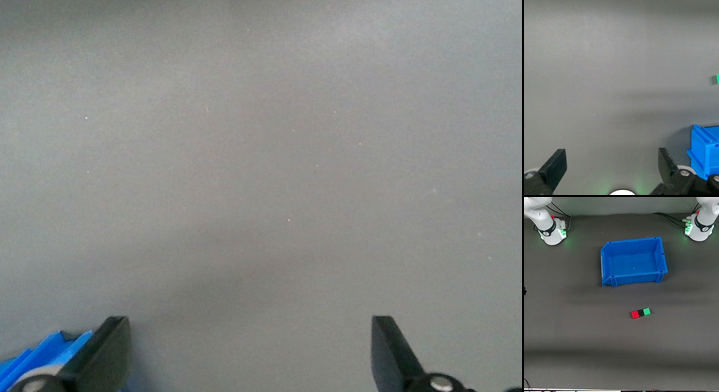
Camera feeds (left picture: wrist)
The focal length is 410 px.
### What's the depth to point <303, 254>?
55.3 cm

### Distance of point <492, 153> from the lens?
51.0 cm

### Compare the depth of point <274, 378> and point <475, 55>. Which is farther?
point <274, 378>

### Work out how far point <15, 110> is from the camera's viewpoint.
53.2 cm

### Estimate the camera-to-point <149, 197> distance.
54.8 cm

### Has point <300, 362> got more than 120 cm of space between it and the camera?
no

